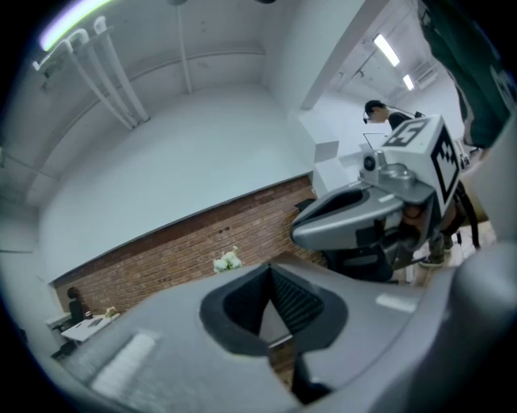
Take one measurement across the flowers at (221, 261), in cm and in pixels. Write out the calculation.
Physical span ≈ 14.0 cm
Opposite edges: (213, 264), (238, 256)
Span in the image = √((238 − 213)² + (264 − 256)²) = 26 px
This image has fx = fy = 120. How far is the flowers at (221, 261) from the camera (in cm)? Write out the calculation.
Distance from the camera = focal length × physical span ÷ span in the image = 120 × 14.0 ÷ 26 = 64.6 cm
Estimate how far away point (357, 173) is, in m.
1.466
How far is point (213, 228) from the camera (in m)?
1.091
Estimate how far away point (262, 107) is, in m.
1.326
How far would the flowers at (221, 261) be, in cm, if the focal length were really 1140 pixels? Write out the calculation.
Distance from the camera = focal length × physical span ÷ span in the image = 1140 × 14.0 ÷ 26 = 613.8 cm
